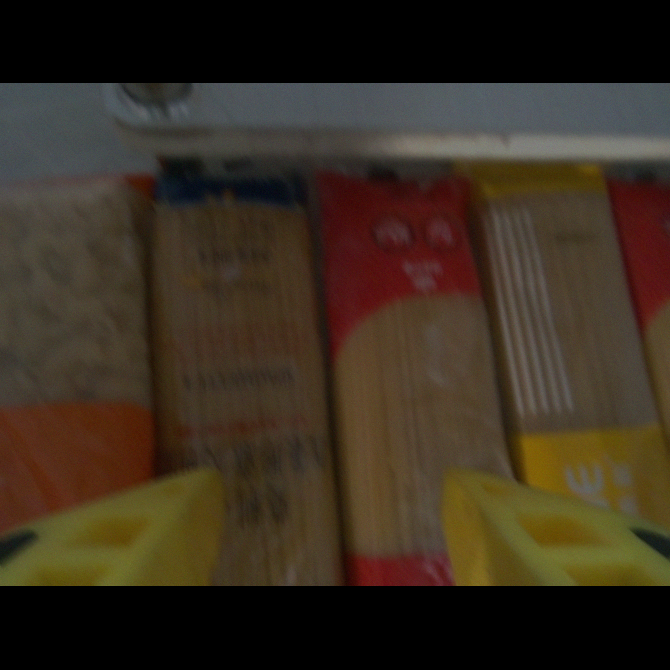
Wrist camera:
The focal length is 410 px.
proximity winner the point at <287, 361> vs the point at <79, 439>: point at <79, 439>
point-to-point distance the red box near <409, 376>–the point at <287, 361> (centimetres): 5.6
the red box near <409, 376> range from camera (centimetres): 18.7
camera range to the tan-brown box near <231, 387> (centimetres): 17.4
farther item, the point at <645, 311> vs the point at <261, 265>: point at <645, 311>
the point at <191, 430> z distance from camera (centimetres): 16.7
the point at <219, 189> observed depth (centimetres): 19.6
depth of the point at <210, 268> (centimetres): 18.6
